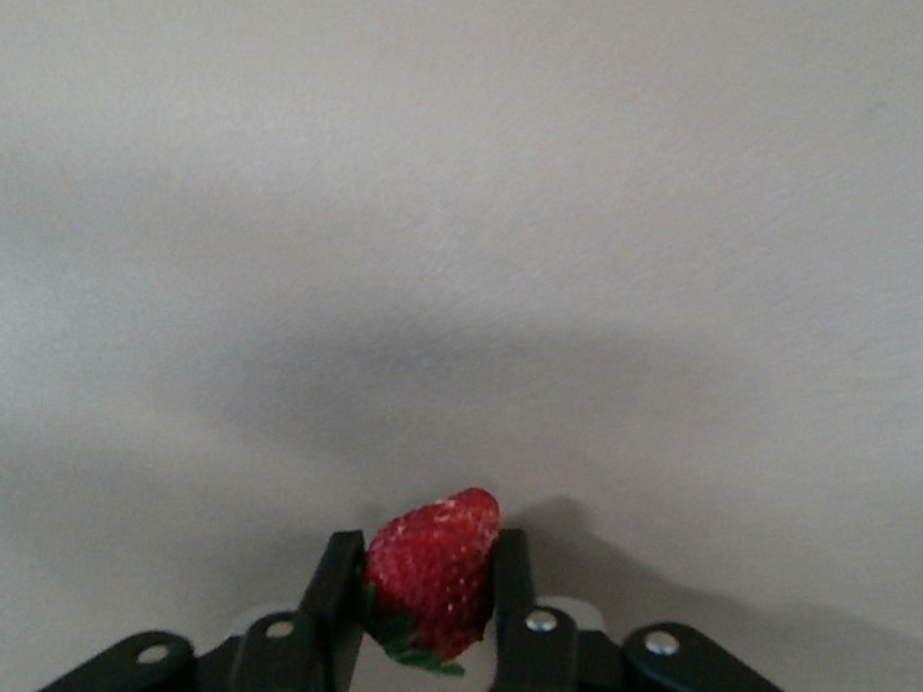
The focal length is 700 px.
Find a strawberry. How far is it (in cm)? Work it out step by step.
Location: (431, 578)
Opposite edges: (419, 667), (437, 501)
Apparent span = √((437 - 419)² + (667 - 501)²) = 167 px
Physical span ≈ 3.3 cm
Distance = focal length · physical span / apparent span = 700 · 3.3 / 167 = 13.8 cm
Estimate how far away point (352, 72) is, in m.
0.206
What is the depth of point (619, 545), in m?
0.170
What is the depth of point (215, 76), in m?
0.222
